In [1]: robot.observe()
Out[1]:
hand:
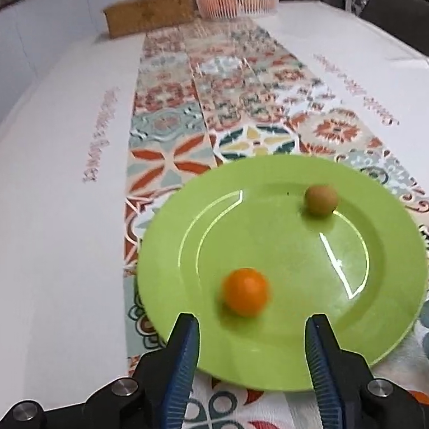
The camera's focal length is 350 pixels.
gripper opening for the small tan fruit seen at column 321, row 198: 2.9 cm.
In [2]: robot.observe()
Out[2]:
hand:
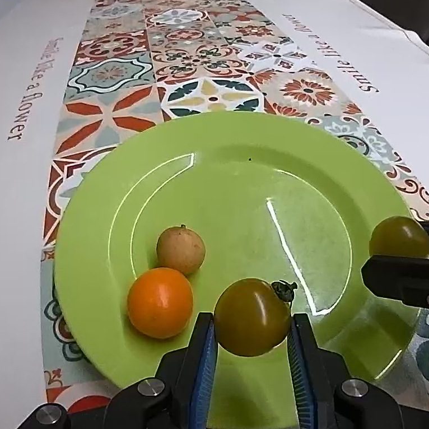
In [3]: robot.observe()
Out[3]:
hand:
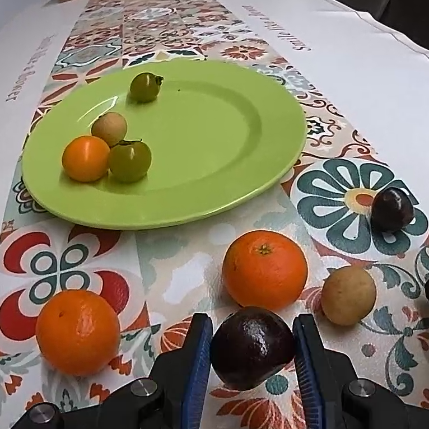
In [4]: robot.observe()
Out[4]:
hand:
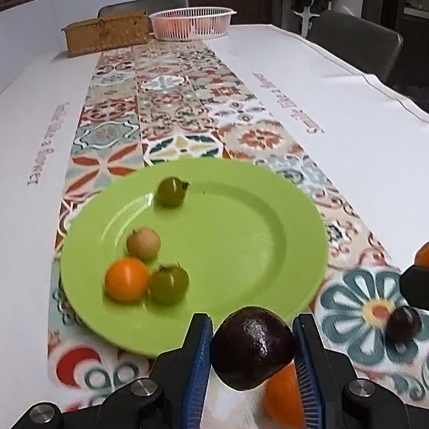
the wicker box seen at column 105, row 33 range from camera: 81.0 cm.
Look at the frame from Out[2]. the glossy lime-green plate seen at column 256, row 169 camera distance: 24.1 cm.
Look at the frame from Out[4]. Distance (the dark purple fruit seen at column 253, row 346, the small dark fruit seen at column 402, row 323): 15.3 cm.
